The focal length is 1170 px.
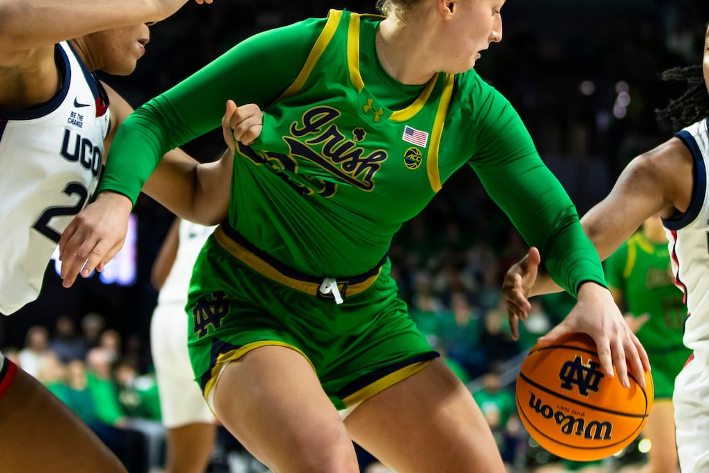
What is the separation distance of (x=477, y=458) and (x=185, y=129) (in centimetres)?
120

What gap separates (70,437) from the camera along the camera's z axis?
3.14 metres

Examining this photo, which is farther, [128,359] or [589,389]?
[128,359]

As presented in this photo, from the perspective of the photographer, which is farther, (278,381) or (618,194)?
(618,194)

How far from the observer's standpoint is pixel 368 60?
332 centimetres

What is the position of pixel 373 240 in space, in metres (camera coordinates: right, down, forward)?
(0.06, 0.01, 3.37)

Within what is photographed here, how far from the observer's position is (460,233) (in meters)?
15.8

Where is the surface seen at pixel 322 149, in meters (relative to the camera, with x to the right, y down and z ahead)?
(-0.09, -0.24, 3.22)

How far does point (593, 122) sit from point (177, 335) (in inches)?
456

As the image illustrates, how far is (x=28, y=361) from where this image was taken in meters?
11.4

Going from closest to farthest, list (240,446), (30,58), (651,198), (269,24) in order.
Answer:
(30,58)
(651,198)
(240,446)
(269,24)

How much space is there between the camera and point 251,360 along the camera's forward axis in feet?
10.2

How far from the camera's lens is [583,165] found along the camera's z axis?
51.6ft

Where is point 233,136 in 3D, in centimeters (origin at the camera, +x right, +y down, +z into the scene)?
(-33, -27, 317)

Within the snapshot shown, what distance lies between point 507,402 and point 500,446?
21.4 inches

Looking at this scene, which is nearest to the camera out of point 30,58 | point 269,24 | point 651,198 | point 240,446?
point 30,58

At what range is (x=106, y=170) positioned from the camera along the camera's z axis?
9.90 feet

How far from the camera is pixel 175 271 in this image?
611cm

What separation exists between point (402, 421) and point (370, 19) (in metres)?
1.18

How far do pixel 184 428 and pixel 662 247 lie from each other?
3.11 m

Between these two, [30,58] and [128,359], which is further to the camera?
[128,359]

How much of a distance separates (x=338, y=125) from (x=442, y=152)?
31 centimetres

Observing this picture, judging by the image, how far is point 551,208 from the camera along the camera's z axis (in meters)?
3.35
